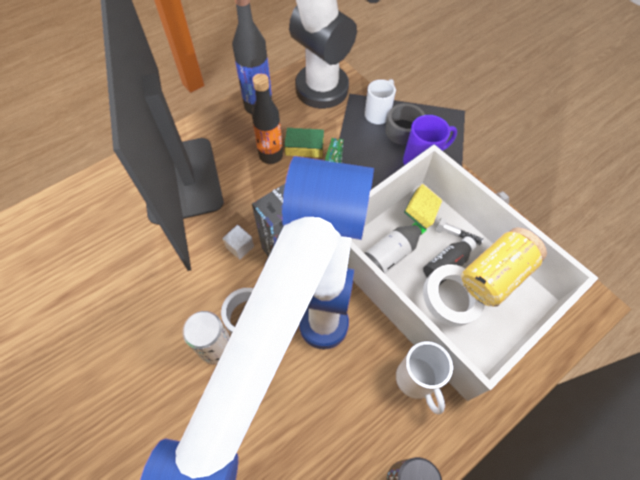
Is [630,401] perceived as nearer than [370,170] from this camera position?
No

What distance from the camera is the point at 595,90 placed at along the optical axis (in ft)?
7.31

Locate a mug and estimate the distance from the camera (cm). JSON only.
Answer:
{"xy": [428, 133], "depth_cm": 103.4}

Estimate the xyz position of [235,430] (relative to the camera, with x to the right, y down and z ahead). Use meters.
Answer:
(-0.082, 0.185, 0.428)

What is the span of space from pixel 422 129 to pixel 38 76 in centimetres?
214.1

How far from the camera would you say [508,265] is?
2.506ft

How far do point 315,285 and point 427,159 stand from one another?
597 millimetres

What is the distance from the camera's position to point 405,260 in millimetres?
936

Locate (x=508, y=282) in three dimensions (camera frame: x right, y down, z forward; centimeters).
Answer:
(32.5, 7.3, 76.0)

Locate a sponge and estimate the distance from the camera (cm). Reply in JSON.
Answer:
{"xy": [304, 142], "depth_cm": 104.7}

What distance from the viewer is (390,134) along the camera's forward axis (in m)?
1.08

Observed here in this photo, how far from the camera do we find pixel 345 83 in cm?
114.3

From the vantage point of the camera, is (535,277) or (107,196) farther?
(107,196)

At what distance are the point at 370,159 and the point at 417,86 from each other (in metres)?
1.35

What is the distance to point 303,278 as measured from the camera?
42.1 centimetres

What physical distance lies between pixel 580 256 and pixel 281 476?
155.6 centimetres

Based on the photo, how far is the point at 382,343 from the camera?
85.5cm

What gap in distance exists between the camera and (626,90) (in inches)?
87.78
